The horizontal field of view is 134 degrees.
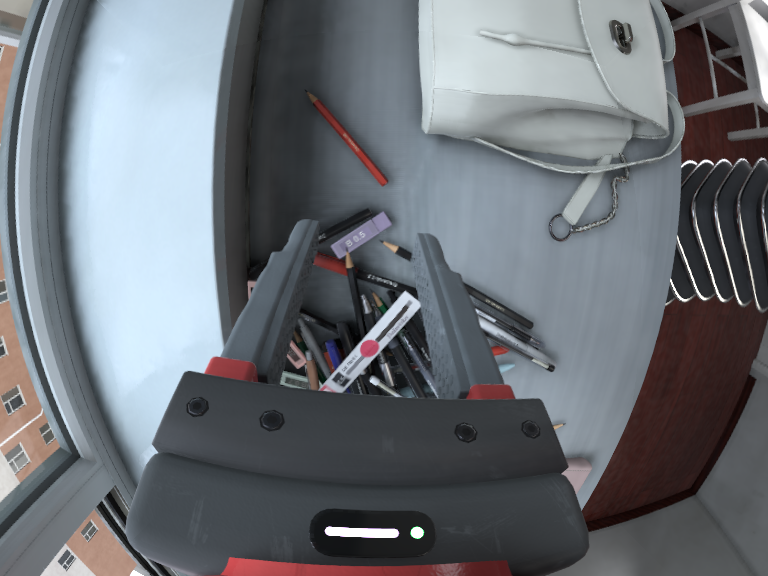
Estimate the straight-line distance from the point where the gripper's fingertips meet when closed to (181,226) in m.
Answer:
0.137

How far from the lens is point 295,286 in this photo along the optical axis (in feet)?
0.360

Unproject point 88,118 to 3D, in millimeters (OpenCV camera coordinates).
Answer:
(-258, -148, 175)

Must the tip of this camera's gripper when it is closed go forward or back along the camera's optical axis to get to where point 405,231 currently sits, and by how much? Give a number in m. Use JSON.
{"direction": "forward", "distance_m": 0.136}

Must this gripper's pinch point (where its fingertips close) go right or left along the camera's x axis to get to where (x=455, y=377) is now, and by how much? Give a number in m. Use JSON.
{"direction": "right", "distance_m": 0.029}

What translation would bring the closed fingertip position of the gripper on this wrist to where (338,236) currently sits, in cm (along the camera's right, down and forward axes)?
(-3.4, -2.5, 14.1)

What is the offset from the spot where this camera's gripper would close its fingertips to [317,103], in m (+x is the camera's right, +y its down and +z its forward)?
(-0.053, -0.148, 0.102)

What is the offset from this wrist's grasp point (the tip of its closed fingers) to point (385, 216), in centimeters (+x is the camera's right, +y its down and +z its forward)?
(1.0, -4.1, 12.8)

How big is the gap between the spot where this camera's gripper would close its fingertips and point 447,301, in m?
0.067

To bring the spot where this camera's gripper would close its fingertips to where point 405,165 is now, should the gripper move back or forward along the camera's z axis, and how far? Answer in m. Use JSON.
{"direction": "forward", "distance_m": 0.121}

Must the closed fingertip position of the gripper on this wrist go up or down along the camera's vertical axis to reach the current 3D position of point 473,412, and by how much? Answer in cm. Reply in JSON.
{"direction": "down", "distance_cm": 5.0}

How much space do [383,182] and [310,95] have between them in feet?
0.368

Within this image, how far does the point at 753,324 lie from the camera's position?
3.380ft

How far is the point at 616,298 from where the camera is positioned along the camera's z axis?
0.306 m

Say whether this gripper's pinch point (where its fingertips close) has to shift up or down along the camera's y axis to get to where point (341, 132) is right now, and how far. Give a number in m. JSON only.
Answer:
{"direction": "up", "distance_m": 0.118}

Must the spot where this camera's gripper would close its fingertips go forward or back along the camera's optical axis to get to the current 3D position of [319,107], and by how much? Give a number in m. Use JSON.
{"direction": "forward", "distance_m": 0.103}

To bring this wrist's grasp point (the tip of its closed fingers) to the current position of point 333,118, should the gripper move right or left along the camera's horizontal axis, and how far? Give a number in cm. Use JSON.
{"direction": "left", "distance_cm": 3.8}

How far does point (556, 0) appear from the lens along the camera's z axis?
0.170 metres
